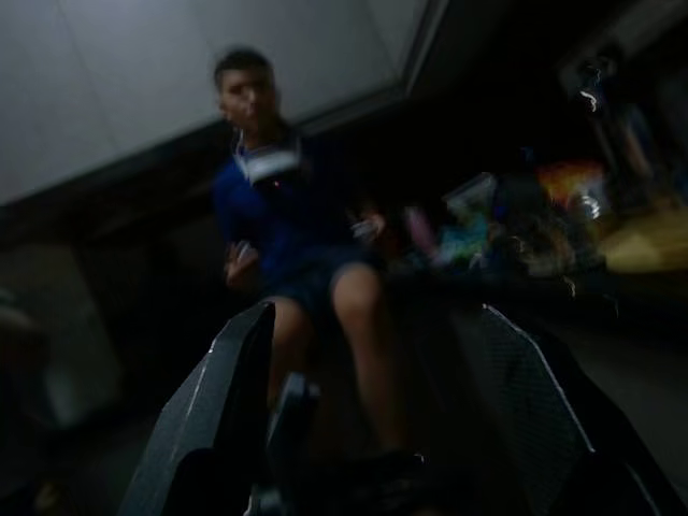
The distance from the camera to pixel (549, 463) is eight centimetres.
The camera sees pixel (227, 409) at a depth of seven centimetres.
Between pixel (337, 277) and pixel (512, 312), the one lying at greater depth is pixel (337, 277).
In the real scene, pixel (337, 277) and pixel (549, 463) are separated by ninety-three centimetres, point to point.
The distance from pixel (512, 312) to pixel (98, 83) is one hundred twenty-five centimetres.
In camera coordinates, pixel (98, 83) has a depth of one hundred eight centimetres.
